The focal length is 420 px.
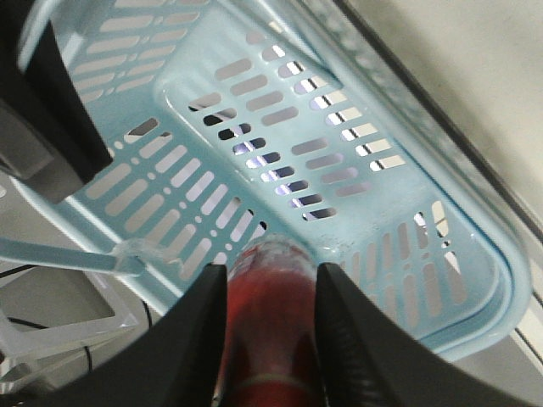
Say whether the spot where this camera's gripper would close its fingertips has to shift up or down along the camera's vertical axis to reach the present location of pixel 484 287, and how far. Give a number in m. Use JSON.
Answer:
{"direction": "down", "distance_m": 0.023}

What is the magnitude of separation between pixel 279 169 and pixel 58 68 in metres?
0.24

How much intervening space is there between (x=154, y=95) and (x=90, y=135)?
21.0 centimetres

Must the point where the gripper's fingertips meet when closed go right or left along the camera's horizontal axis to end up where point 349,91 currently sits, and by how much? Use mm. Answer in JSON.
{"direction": "right", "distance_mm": 34}

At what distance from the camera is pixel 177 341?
0.08 metres

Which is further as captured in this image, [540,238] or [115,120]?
[115,120]

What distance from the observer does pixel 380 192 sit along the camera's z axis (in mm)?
352

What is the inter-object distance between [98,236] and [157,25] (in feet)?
0.47

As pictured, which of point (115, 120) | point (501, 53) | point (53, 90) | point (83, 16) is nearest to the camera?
point (53, 90)

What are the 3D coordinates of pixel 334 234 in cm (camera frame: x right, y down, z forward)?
(5.8, 4.0, 37.9)

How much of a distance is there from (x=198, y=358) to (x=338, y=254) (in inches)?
12.48

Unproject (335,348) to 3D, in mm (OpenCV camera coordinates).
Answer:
(15, 35, 94)

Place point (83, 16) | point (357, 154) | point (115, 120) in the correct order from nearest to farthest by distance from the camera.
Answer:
point (83, 16) → point (115, 120) → point (357, 154)

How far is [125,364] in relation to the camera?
7.0 centimetres

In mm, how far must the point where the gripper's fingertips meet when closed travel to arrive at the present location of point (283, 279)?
7

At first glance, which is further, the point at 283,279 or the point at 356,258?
the point at 356,258

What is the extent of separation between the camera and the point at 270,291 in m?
0.12

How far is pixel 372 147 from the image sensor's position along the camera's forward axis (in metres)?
0.34

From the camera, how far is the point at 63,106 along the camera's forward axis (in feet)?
0.49

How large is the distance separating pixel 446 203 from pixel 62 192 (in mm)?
166

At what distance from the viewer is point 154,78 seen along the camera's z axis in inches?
13.52

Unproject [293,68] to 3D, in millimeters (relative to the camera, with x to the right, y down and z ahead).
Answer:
(18, -97, 332)

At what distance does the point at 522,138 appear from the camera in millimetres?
267

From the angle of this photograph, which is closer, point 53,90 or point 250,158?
point 53,90

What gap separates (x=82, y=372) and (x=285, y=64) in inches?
15.20

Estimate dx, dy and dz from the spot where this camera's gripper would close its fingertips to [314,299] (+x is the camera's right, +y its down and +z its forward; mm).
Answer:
(13, 2, 2)

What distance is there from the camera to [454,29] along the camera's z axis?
0.888 feet
